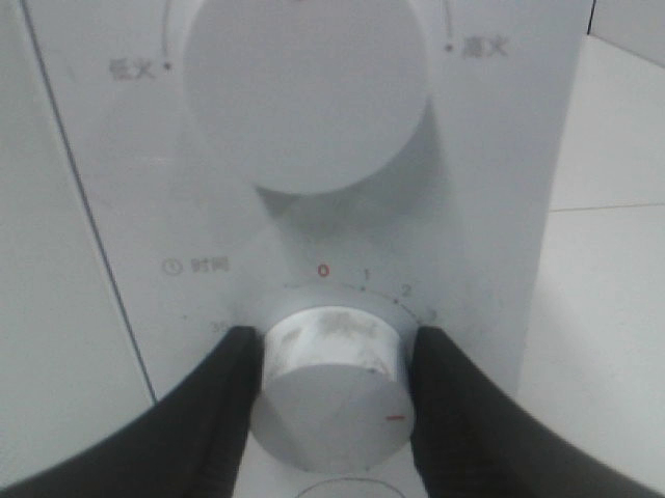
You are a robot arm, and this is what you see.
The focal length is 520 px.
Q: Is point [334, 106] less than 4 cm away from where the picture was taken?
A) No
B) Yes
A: A) No
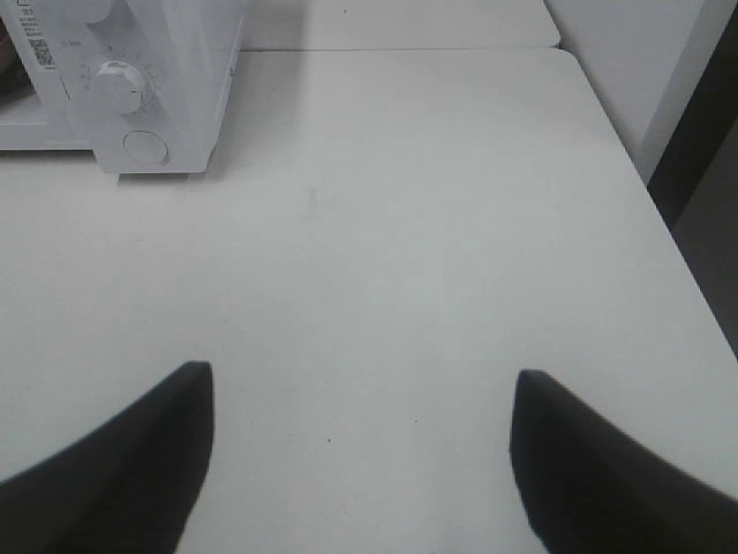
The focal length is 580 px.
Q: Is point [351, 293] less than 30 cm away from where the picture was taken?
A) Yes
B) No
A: B) No
